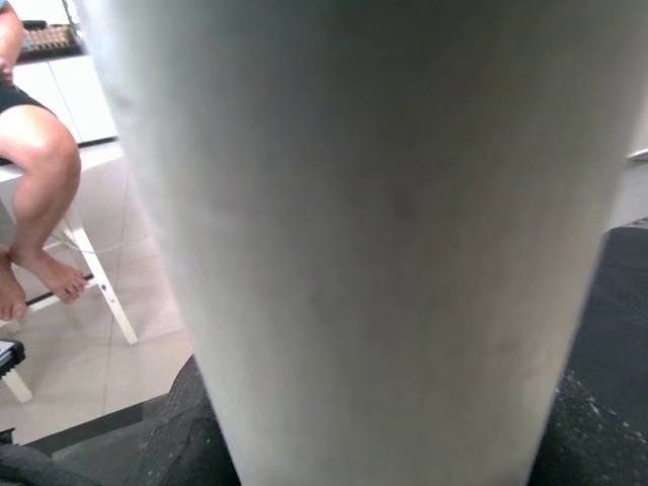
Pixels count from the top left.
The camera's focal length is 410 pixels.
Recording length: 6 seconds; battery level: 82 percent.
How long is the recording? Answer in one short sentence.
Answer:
The recording is 6 seconds long.
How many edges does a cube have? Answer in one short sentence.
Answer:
A cube has twelve edges.
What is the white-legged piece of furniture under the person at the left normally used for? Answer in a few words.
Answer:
Sitting on
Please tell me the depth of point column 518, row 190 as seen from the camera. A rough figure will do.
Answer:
Depth: 45 millimeters.
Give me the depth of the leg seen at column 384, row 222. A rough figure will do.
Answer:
Its depth is about 46 millimeters.
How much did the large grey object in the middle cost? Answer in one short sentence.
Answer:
The photo can't show what it cost.
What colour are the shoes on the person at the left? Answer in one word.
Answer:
Barefoot
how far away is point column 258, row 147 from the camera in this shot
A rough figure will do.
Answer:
It's about 44 millimeters away.
